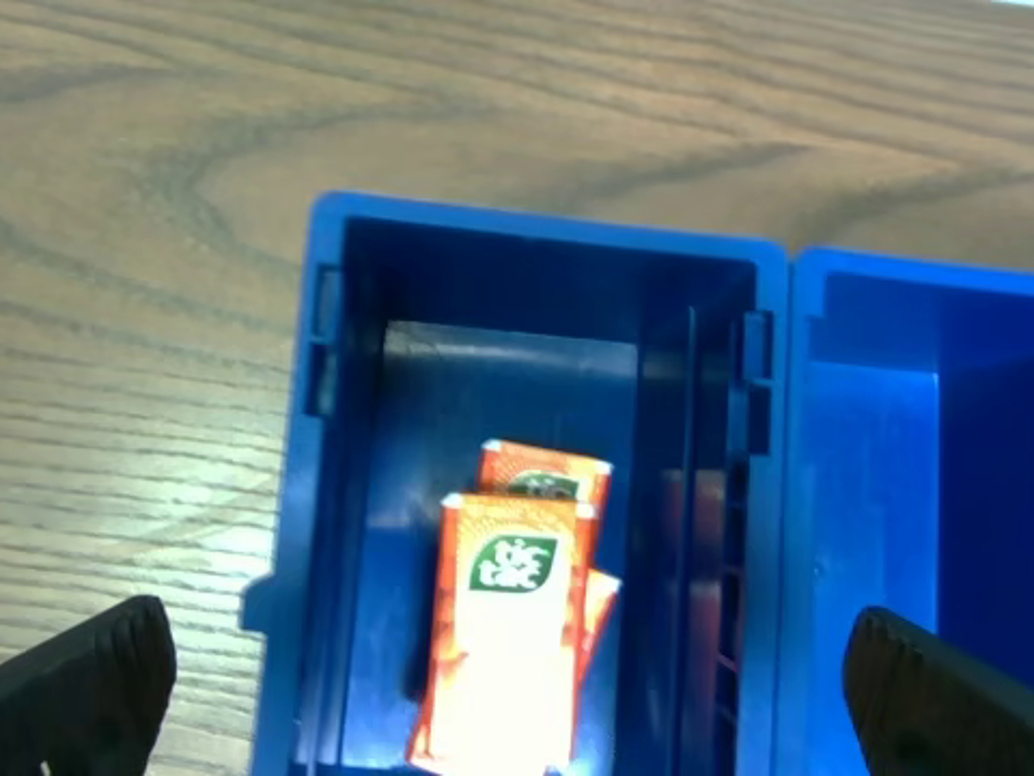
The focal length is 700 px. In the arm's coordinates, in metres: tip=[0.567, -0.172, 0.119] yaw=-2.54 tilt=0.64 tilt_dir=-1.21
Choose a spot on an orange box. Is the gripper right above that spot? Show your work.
Orange box: at (511, 563)
Where the gripper would land: (460, 584)
Error right in the picture ~ 0.011 m
Error up in the picture ~ 0.006 m
Picture right, in the arm's axes = (cos(yaw), sin(yaw)) = (cos(-2.54), sin(-2.54)) = (-0.824, -0.566)
Picture up, in the arm's axes = (-sin(yaw), cos(yaw)) = (0.566, -0.824)
Move = error right * picture right + error up * picture up = 0.011 * (-0.824, -0.566) + 0.006 * (0.566, -0.824) = (-0.006, -0.011) m
New position = tip + move = (0.567, -0.172) + (-0.006, -0.011) = (0.561, -0.183) m
Length of the move = sqrt((-0.006)**2 + (-0.011)**2) = 0.013 m
Lined up (within 0.02 m)? 0.013 < 0.02, so yes
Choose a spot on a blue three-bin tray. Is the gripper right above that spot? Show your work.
Blue three-bin tray: at (918, 419)
Where the gripper would land: (460, 584)
Error right in the picture ~ 0.151 m
Error up in the picture ~ 0.050 m
Picture right, in the arm's axes = (cos(yaw), sin(yaw)) = (cos(-2.54), sin(-2.54)) = (-0.824, -0.566)
Picture up, in the arm's axes = (-sin(yaw), cos(yaw)) = (0.566, -0.824)
Move = error right * picture right + error up * picture up = 0.151 * (-0.824, -0.566) + 0.050 * (0.566, -0.824) = (-0.096, -0.127) m
New position = tip + move = (0.567, -0.172) + (-0.096, -0.127) = (0.471, -0.299) m
Length of the move = sqrt((-0.096)**2 + (-0.127)**2) = 0.159 m
Lined up (within 0.02 m)? 0.159 >= 0.02, so no
